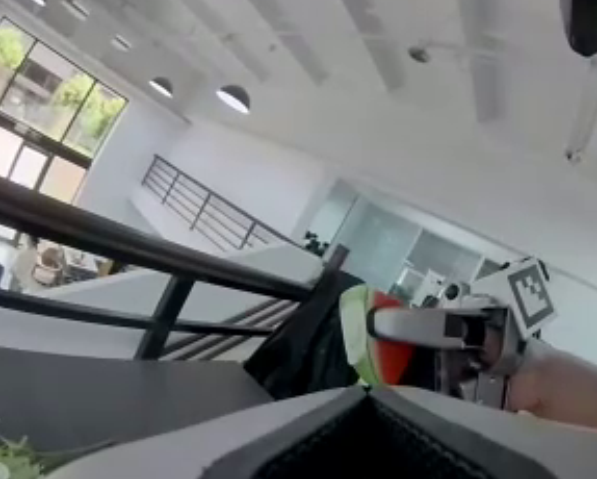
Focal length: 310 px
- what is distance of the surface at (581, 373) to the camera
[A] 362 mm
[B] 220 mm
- [B]
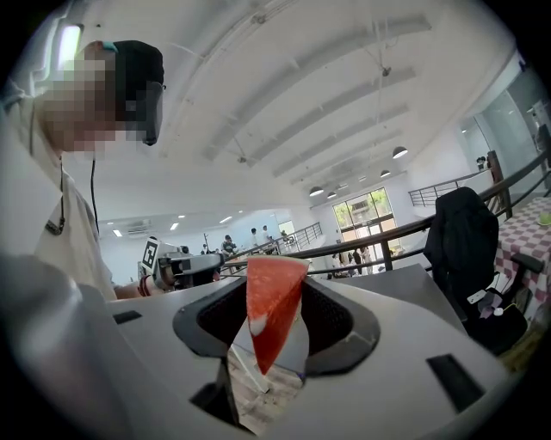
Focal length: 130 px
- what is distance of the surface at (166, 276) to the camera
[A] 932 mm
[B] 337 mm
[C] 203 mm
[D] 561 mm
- [C]
